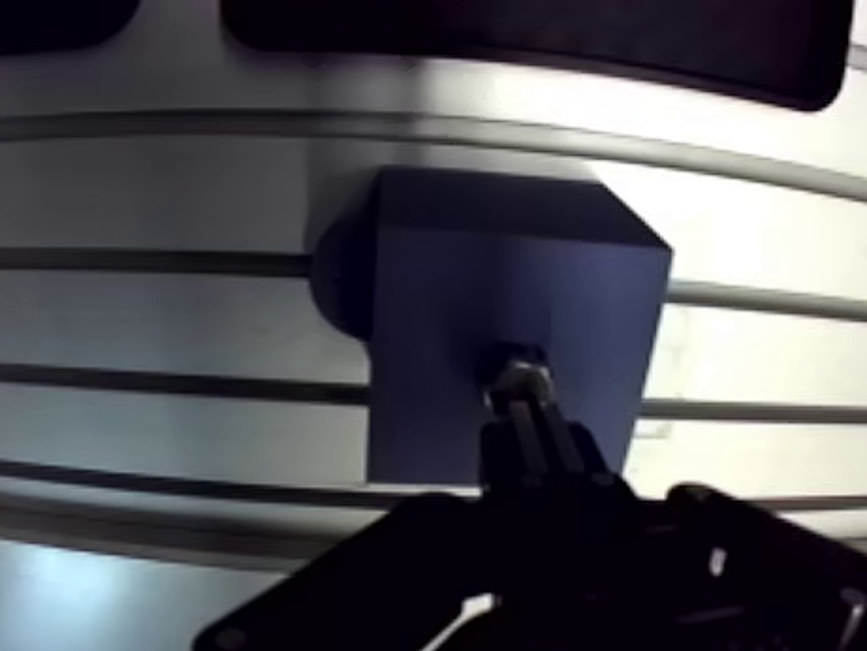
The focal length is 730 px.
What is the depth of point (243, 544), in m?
0.302
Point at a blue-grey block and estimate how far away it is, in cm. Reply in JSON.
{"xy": [520, 264], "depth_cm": 17.1}
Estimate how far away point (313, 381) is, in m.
0.266
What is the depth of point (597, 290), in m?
0.174
